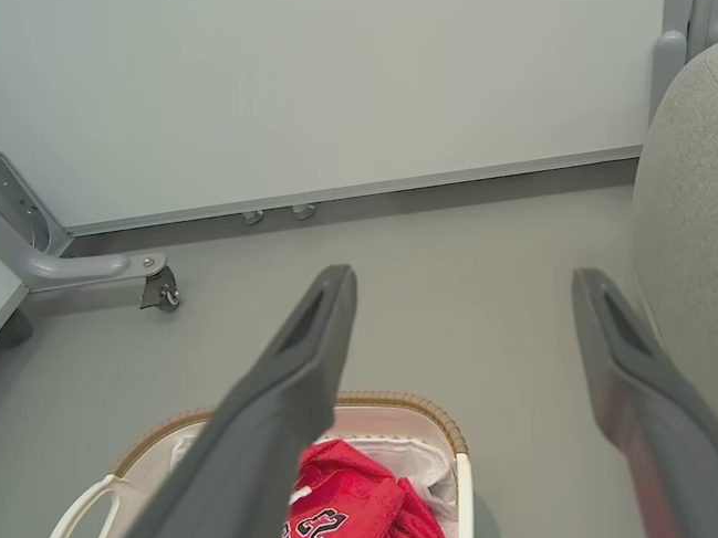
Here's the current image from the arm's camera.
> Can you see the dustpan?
no
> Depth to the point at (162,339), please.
The camera is separated from the point at (162,339) by 868 mm.
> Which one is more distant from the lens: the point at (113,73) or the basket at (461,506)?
Comparing the basket at (461,506) and the point at (113,73), the more distant object is the point at (113,73).
